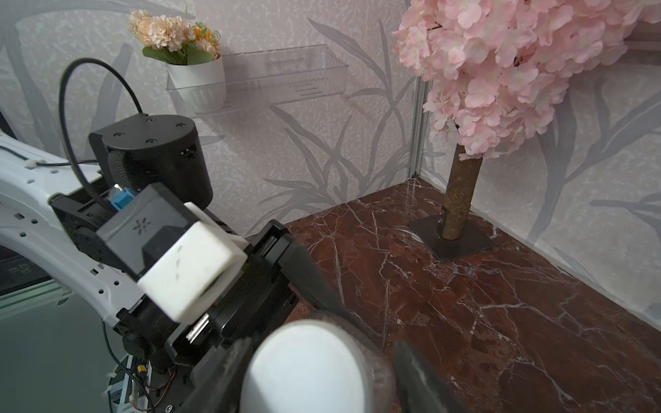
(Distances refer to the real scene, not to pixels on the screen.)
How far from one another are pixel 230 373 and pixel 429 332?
0.463 m

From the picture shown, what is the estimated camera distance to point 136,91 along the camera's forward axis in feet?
1.668

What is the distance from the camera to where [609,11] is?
0.984 ft

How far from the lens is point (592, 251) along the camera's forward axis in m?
0.524

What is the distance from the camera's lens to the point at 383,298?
51.6 centimetres

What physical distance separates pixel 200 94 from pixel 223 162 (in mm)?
215

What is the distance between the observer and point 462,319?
47.2cm

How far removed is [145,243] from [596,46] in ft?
1.603

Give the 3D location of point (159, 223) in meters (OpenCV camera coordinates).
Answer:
(-0.066, 0.006, 0.096)

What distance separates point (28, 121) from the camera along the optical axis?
1.519ft

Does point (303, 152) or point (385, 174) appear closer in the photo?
point (303, 152)

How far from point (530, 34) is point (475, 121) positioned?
0.427 ft

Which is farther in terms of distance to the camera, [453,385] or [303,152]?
[303,152]

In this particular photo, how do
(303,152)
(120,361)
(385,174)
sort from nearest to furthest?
(120,361)
(303,152)
(385,174)

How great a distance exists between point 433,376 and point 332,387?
0.029 meters

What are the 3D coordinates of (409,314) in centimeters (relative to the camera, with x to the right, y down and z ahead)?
(14.7, 18.8, 48.7)

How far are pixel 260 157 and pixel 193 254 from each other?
620mm

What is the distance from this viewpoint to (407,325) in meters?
0.470

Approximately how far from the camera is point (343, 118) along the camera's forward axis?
725mm

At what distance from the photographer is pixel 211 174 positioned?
65.0 centimetres

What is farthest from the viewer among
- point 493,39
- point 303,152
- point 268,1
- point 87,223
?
point 303,152

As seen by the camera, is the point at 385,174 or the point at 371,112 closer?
the point at 371,112

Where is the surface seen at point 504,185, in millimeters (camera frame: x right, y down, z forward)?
(429, -50, 648)
